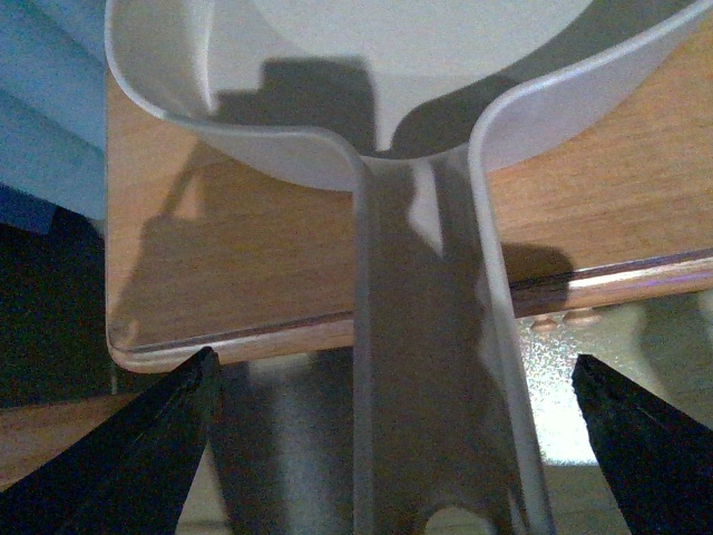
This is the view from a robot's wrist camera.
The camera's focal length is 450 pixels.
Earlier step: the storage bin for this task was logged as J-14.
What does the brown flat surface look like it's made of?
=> It looks like wood, with visible grain and a smooth finish.
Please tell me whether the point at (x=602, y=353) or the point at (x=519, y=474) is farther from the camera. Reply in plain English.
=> The point at (x=602, y=353) sits farther back.
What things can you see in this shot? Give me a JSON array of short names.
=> ["pale scoop-like object with a long handle", "wooden board or tabletop", "blue fabric-like item", "two dark gripper fingers"]
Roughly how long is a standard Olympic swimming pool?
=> 50 metres
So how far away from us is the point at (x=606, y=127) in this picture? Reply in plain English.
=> That's 15.2 cm.
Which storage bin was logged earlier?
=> Bin J-14
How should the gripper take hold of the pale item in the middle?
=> Close the fingers on both sides of its narrow handle and keep it level as you lift.
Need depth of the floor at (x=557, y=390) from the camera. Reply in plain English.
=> I'd say 61.6 cm.
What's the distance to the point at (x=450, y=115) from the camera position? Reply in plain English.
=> Looks like 17.0 cm.
